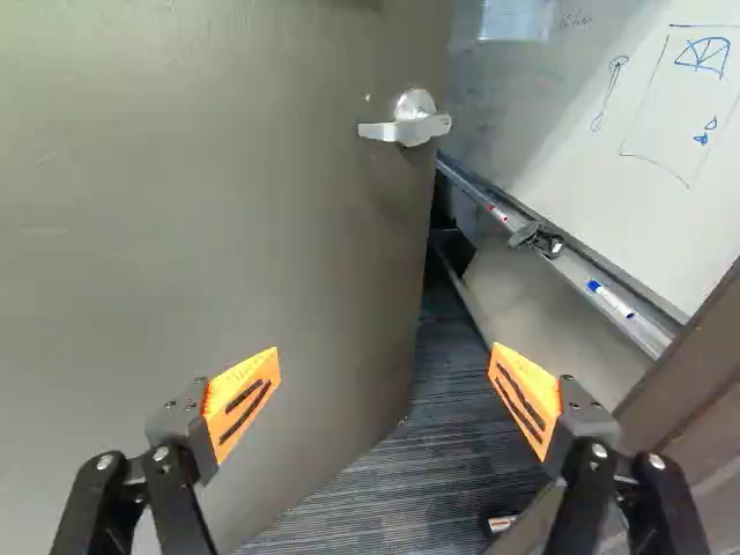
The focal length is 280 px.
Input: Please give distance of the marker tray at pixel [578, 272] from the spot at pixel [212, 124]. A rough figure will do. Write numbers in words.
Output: Eighty-one centimetres
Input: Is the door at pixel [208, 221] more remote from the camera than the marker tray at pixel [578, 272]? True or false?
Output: False
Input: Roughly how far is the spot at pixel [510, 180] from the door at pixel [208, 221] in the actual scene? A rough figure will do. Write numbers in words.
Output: One hundred two centimetres
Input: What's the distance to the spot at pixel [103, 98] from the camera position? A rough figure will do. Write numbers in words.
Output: Twenty-four centimetres
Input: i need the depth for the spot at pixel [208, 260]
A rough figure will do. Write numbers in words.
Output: Thirty-seven centimetres
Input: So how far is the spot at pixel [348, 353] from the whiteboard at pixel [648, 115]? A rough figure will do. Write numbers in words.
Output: Eighty centimetres
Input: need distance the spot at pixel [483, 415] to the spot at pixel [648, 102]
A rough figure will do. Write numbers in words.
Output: One hundred five centimetres
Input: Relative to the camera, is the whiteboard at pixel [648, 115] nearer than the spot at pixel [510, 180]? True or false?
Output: True
